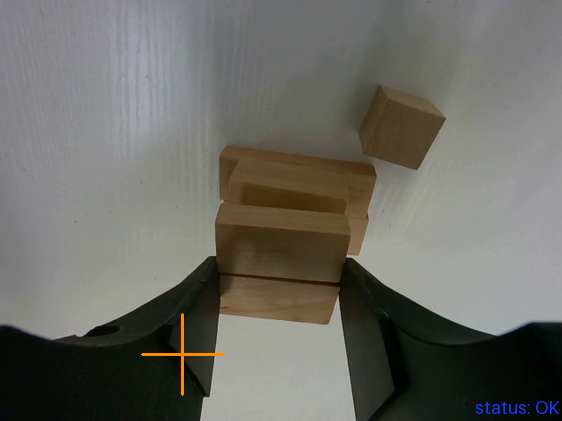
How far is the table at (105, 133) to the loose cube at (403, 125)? 14 centimeters.
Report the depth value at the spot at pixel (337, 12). 14 centimeters.
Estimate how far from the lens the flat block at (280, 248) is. 13 centimeters.
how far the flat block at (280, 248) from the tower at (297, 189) 3 centimeters.
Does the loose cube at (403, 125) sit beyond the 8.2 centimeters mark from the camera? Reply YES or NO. YES.
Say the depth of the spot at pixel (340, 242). 13 centimeters.
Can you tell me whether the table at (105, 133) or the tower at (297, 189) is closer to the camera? The tower.
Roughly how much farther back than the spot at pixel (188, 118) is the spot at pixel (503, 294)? 5 centimeters.
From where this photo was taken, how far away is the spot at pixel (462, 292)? 21 centimeters.
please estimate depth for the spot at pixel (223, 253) 13 centimeters.
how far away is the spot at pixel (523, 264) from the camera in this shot 20 centimeters.
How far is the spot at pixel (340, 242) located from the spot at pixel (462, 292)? 13 centimeters.
